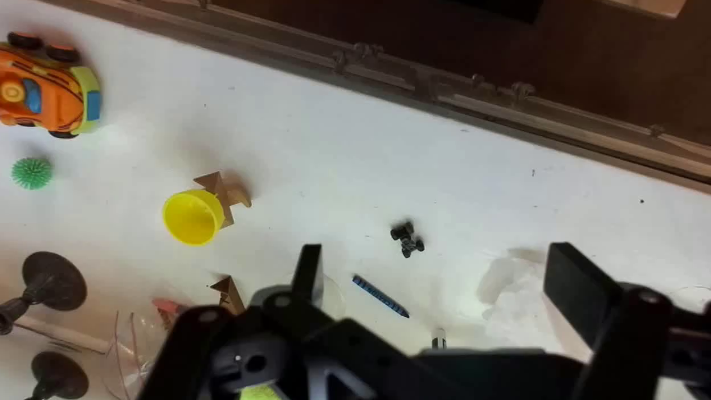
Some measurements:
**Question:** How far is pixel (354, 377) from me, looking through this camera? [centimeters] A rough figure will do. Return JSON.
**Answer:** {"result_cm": 8}

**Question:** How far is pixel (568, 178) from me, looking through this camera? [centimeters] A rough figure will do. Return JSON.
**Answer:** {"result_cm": 43}

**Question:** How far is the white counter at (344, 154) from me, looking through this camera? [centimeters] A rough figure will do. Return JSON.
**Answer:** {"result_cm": 46}

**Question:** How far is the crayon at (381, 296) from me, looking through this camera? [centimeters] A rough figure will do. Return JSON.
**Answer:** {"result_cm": 51}

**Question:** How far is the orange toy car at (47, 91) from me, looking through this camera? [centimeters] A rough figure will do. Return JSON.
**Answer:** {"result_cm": 42}

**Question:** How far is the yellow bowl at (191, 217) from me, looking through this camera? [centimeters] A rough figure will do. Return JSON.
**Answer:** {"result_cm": 45}

